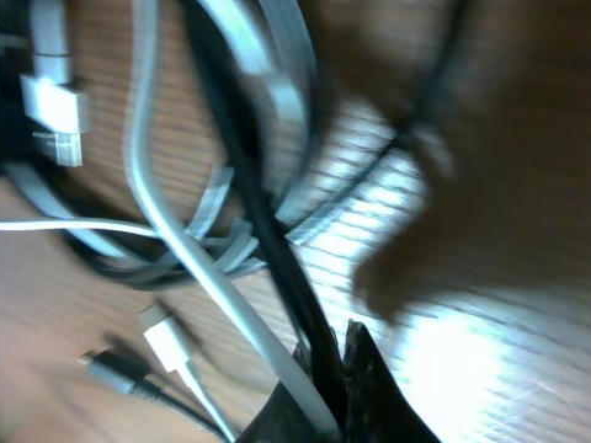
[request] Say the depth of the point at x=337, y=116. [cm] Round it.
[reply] I'd estimate 9 centimeters.
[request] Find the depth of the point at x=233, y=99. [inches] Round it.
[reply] I'd estimate 4 inches.
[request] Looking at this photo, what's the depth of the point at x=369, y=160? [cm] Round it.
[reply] 9 centimeters from the camera.
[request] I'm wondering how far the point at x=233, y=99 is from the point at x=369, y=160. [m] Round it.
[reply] About 0.03 meters, straight-line.
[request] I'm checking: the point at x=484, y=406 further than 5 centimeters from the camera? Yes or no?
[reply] yes
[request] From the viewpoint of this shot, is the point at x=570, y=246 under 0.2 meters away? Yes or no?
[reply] yes
